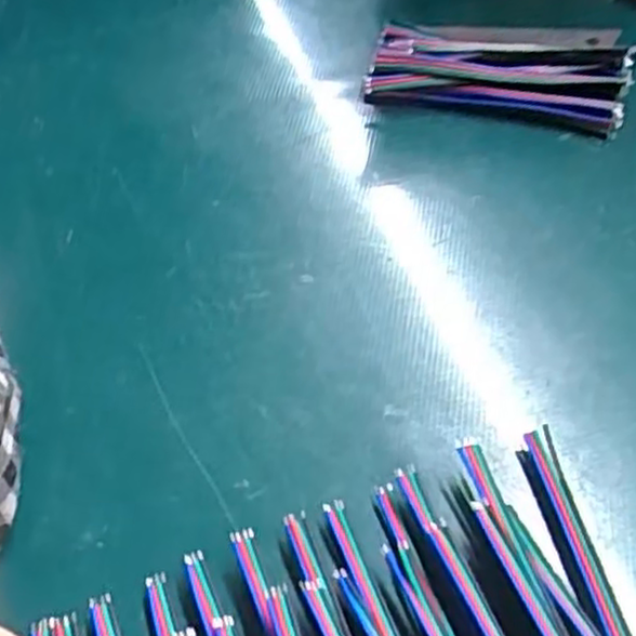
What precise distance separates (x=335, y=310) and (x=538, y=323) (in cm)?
6.4

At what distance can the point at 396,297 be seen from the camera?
0.853 feet

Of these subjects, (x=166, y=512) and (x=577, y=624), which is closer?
(x=577, y=624)

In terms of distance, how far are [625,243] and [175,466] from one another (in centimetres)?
16.6

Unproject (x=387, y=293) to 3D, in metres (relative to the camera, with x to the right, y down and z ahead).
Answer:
(0.023, -0.008, 0.261)

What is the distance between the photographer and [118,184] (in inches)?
11.64

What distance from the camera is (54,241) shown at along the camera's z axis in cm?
27.6

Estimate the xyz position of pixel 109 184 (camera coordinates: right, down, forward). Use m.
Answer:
(-0.076, -0.049, 0.296)

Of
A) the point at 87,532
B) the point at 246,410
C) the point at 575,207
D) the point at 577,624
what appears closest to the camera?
the point at 577,624

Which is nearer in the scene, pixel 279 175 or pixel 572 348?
pixel 572 348

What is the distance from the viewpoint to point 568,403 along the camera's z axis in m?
0.237

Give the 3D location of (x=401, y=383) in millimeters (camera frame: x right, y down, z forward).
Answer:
(25, 20, 242)

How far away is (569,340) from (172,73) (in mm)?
190

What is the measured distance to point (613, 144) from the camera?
29.7 cm

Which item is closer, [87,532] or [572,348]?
[87,532]

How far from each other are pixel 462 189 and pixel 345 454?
11.1 cm

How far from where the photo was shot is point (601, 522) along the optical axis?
0.216m

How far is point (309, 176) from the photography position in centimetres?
29.2

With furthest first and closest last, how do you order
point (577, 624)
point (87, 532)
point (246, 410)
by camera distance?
1. point (246, 410)
2. point (87, 532)
3. point (577, 624)

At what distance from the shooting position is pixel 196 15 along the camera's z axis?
346 mm

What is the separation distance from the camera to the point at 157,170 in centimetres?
30.2

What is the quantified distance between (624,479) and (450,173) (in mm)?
125

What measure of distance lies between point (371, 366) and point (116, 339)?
80 mm
